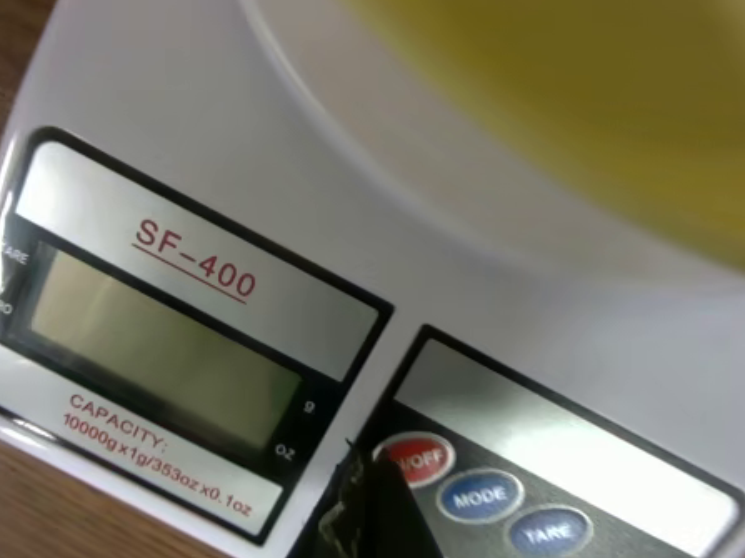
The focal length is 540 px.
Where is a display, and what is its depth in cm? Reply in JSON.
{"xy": [214, 385], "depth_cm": 9.9}
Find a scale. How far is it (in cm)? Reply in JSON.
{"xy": [224, 308], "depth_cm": 9.5}
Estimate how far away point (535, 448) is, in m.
0.096
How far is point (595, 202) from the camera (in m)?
0.075
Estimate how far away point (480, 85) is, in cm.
7.7
